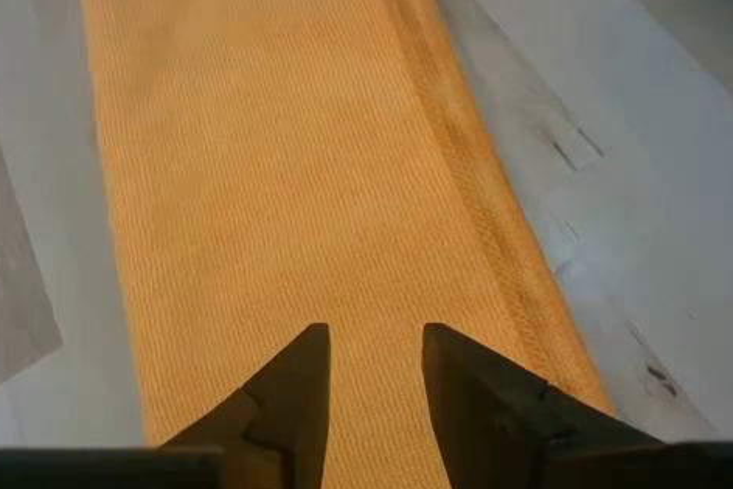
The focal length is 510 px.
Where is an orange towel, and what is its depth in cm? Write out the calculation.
Pixel: (314, 205)
Opposite edges: (119, 273), (520, 210)
Span in the image = √((520 − 119)² + (273 − 210)²) = 406 px
Actual span ≈ 15.8 cm
Distance = focal length × actual span ÷ span in the image = 510 × 15.8 ÷ 406 = 19.8 cm
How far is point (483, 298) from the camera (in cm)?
17.0
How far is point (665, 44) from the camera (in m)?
0.18
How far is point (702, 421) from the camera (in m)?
0.15
